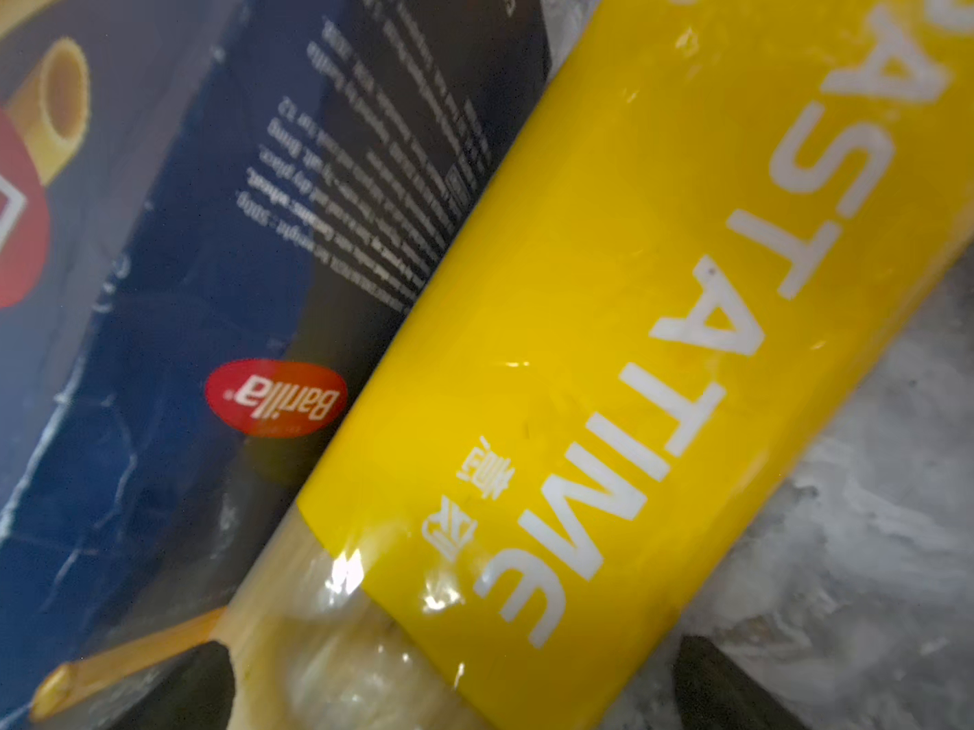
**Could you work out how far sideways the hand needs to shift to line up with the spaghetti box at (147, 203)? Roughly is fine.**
Probably 4 cm to the left.

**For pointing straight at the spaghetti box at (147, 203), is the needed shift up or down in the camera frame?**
Direction: up.

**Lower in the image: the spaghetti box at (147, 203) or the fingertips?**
The fingertips are lower in the image.

